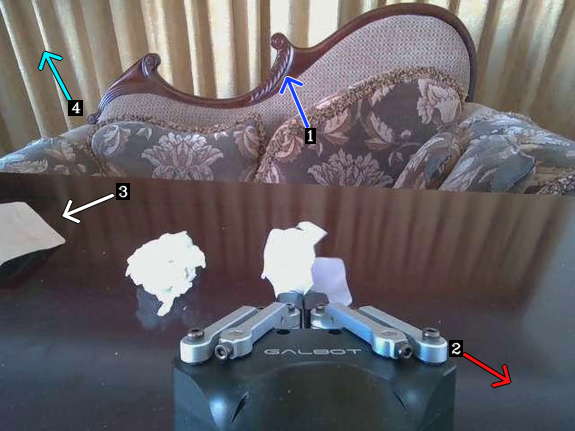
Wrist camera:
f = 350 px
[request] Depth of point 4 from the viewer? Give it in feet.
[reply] 6.7 feet
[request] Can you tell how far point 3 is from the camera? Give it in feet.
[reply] 1.2 feet
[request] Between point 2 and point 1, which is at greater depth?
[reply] Point 1
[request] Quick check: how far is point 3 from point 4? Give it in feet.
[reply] 7.4 feet
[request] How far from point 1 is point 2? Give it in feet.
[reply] 4.8 feet
